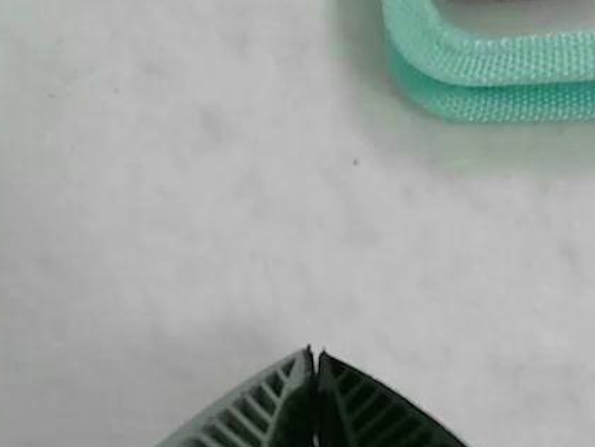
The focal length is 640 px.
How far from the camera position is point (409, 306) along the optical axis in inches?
7.49

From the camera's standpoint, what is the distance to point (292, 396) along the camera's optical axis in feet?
0.39

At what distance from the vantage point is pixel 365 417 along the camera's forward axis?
0.11m

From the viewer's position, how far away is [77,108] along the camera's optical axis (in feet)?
0.72

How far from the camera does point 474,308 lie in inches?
7.33

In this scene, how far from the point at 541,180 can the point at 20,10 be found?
0.18m

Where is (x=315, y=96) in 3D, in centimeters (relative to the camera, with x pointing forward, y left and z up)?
(20.4, -0.6, 4.0)

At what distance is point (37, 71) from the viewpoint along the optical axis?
224 millimetres

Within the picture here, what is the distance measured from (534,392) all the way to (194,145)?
0.13 m

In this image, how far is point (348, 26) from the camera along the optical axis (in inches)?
8.03

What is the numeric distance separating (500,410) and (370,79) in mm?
107

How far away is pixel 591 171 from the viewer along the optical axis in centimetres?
18.4

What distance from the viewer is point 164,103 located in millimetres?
214

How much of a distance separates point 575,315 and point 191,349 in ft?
0.38

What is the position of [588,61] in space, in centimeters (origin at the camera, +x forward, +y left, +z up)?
(16.7, -7.7, 4.3)

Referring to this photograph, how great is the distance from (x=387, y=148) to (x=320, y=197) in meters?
0.03

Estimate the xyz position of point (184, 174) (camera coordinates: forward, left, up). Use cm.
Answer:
(21.0, 3.6, 1.6)

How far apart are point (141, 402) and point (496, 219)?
0.12 metres
